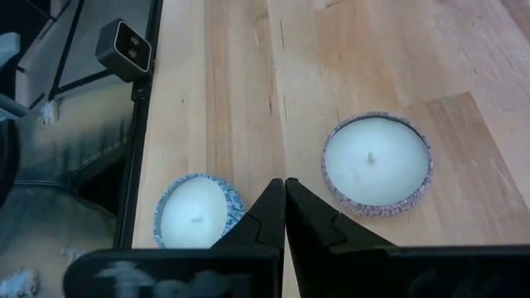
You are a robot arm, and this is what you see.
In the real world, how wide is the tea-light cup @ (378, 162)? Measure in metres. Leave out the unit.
0.060
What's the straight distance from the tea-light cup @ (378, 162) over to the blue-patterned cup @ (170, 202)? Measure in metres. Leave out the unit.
0.141
